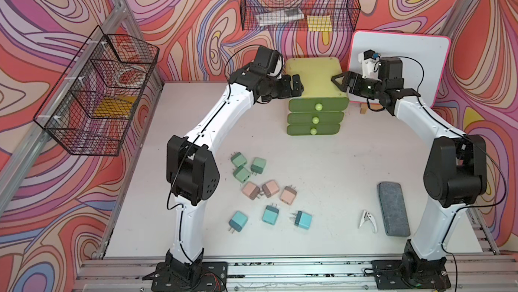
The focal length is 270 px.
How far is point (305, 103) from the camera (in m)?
0.886
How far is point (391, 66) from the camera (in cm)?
73.2
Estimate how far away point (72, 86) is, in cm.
69.3
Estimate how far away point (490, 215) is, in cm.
86.5
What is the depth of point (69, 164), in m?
0.743
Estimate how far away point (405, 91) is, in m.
0.710
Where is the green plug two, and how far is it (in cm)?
(258, 163), 95.5 cm
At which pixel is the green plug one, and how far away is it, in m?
(238, 159), 0.961 m
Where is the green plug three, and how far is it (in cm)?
(241, 173), 92.3 cm
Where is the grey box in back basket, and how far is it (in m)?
(272, 16), 0.903 m
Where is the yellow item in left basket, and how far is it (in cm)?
(114, 106), 72.9 cm
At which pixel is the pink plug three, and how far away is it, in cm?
(288, 194), 88.1 cm
